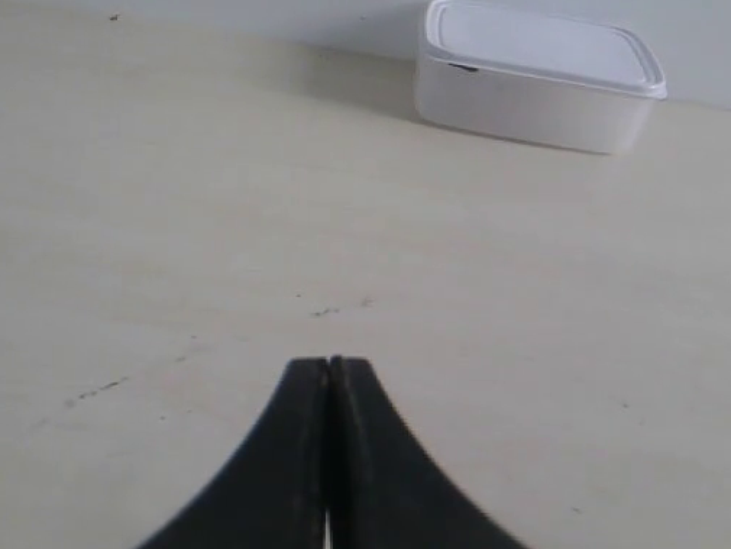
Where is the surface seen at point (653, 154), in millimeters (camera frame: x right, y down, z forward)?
(228, -96, 576)

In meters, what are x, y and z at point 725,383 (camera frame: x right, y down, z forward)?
(0.186, 0.055, 0.388)

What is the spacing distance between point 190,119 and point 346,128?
0.118m

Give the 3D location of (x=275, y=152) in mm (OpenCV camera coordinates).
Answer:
(-63, -86, 496)

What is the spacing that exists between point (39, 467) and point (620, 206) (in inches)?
15.72

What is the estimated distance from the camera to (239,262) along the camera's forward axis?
0.401 m

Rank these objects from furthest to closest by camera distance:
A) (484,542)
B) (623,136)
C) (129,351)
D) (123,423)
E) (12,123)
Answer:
(623,136) → (12,123) → (129,351) → (123,423) → (484,542)

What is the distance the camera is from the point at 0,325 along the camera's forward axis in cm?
34.0

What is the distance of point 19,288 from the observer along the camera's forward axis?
360 mm

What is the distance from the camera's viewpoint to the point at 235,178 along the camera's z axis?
1.521ft

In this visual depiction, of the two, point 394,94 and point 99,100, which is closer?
point 99,100

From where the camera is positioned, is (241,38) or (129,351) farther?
(241,38)

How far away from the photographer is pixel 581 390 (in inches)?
14.48

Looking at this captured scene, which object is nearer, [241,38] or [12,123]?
[12,123]

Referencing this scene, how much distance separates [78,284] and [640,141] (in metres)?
0.450

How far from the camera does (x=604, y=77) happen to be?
0.518 meters

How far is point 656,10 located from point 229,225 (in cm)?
42.2

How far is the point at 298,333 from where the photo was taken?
36.6cm

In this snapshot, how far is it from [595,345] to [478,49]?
9.68 inches

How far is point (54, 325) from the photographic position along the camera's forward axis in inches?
13.60

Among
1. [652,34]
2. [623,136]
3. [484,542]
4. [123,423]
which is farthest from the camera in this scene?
[652,34]

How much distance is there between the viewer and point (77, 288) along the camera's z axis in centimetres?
36.6

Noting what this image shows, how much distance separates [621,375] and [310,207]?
20.4 cm
